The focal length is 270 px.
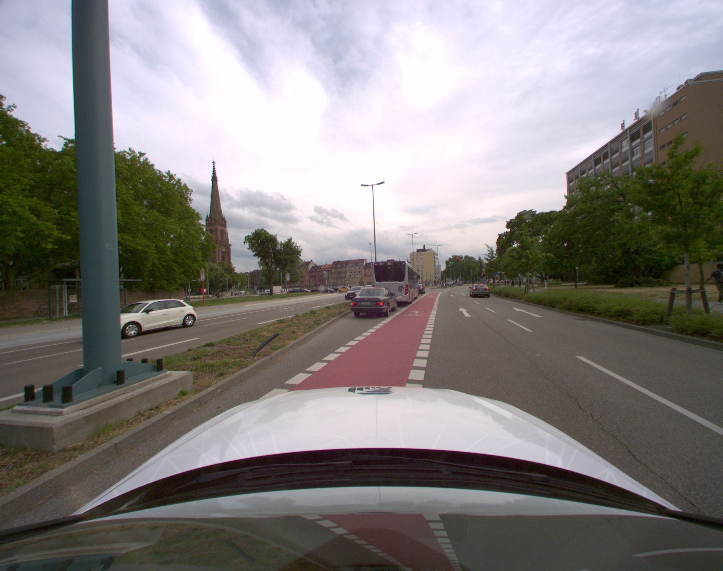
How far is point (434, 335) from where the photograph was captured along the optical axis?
7989 mm

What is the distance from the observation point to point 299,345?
699 cm

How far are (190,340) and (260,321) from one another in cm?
452

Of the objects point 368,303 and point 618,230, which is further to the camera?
point 618,230

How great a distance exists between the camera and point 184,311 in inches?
497

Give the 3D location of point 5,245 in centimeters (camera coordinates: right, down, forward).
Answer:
(-2192, -232, 1645)

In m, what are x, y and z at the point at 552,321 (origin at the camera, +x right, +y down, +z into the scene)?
(7.17, 1.41, 10.41)

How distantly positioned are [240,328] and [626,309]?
46.7 ft

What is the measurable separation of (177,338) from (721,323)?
14.8m

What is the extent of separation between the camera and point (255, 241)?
43.2m

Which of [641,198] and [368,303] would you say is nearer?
[641,198]

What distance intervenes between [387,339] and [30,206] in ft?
74.9

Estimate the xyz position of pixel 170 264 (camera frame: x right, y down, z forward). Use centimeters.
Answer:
(-2729, -271, 3769)

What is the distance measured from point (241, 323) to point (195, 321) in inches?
95.8

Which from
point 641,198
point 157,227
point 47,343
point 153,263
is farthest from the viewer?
point 153,263

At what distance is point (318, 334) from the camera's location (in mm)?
8529

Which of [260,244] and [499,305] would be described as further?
[260,244]

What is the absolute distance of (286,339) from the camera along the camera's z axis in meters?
7.13

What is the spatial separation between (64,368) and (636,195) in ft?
51.0

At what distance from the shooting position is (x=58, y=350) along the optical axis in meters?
8.81

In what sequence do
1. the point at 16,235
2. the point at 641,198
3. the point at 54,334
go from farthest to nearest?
the point at 16,235 → the point at 54,334 → the point at 641,198

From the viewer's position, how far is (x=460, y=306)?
1798cm

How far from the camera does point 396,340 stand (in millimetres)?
7430
